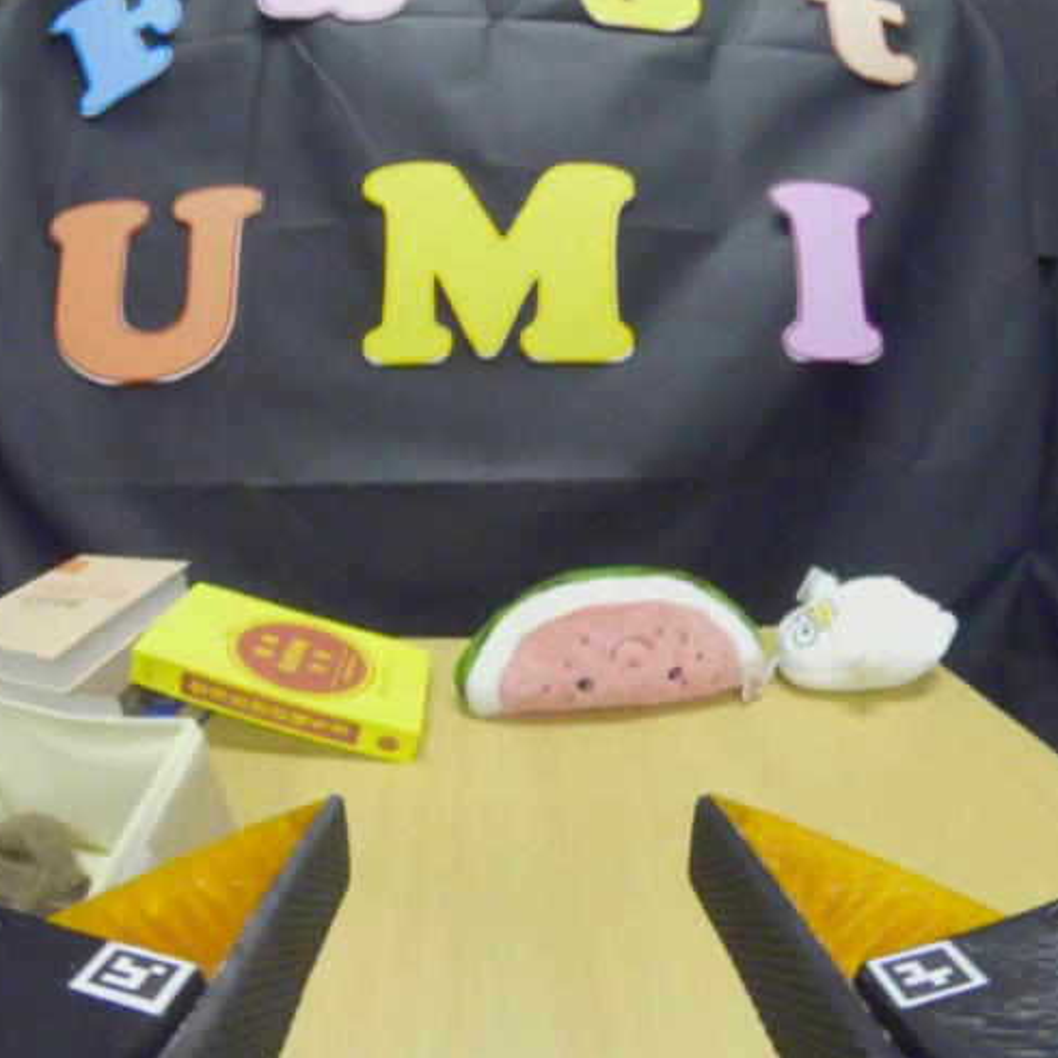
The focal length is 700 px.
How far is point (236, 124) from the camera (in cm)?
80.1
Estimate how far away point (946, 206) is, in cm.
87.7
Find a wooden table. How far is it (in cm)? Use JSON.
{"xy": [521, 927], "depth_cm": 36.1}
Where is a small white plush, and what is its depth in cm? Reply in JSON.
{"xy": [860, 633], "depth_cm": 64.1}
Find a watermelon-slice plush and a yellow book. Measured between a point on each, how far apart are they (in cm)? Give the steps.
Watermelon-slice plush: pixel (612, 646), depth ≈ 62.6 cm
Yellow book: pixel (286, 670), depth ≈ 57.7 cm
Difference in the image plane ≈ 29.3 cm
Depth difference = 62.6 − 57.7 = 4.9 cm
Straight-line distance = √(difference in the image plane² + depth difference²) = √(29.3² + 4.9²) = 29.7 cm
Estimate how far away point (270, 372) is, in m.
0.878
